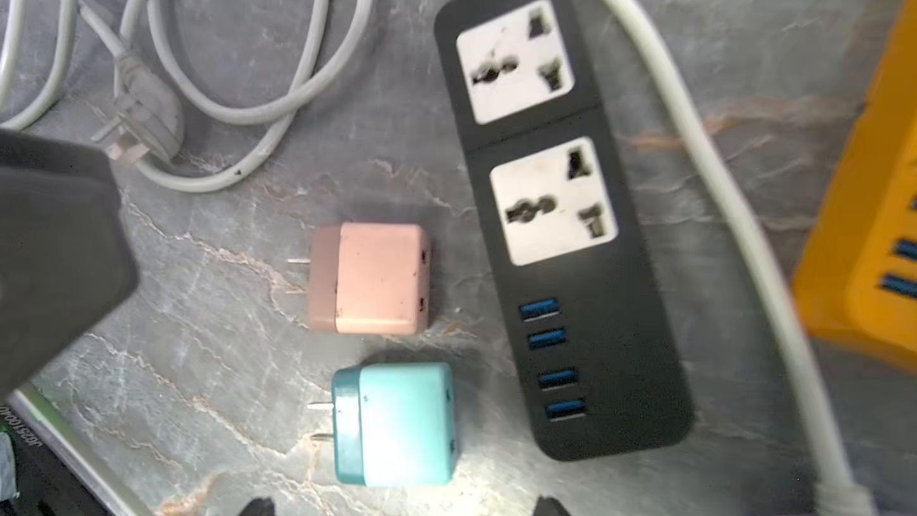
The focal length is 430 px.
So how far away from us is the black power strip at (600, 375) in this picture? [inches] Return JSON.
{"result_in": 5.4}
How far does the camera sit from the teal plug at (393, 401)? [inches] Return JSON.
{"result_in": 6.3}
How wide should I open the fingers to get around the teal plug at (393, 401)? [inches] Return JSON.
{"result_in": 1.8}
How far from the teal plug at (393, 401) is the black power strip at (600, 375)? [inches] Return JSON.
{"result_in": 2.8}
